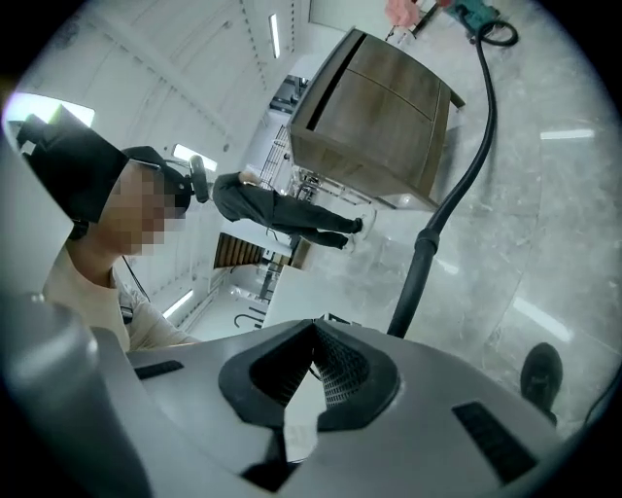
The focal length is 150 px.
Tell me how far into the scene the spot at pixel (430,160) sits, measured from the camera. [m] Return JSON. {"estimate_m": 0.48}
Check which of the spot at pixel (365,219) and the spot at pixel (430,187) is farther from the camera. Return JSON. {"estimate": "spot at pixel (365,219)"}
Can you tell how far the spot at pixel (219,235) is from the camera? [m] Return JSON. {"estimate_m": 3.98}
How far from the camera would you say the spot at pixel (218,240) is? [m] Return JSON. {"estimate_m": 4.01}
